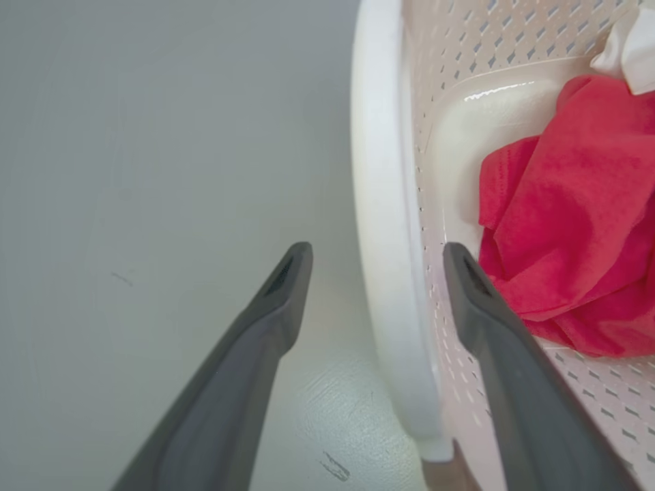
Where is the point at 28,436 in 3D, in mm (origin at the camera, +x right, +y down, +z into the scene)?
(-232, 149, 274)

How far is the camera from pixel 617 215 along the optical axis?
12.3 cm

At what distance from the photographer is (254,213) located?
0.23 m

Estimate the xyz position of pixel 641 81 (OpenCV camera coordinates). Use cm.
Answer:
(15.1, -8.0, 13.8)

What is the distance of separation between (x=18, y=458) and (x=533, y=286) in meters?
0.40

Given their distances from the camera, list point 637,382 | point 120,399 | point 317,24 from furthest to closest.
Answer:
point 120,399
point 317,24
point 637,382

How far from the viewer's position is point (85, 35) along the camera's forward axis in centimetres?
24.1

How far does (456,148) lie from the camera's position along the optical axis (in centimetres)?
19.3

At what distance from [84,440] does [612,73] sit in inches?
16.65

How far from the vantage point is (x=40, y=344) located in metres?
0.27

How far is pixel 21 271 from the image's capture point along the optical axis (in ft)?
0.86

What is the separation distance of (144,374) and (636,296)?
309mm

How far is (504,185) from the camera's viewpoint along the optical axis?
0.16m

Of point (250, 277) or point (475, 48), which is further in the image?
point (250, 277)

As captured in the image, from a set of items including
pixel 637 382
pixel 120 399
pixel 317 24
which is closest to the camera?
pixel 637 382

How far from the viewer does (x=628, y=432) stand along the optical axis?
0.13 metres

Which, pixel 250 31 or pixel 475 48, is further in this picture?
pixel 250 31

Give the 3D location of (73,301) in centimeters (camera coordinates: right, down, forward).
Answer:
(-18.4, 4.0, 25.9)

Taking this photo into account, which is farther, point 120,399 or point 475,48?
point 120,399

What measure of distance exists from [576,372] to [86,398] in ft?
1.08

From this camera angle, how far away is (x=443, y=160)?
19.6cm

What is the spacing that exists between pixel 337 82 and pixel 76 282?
9.21 inches

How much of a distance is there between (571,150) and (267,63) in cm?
19.0
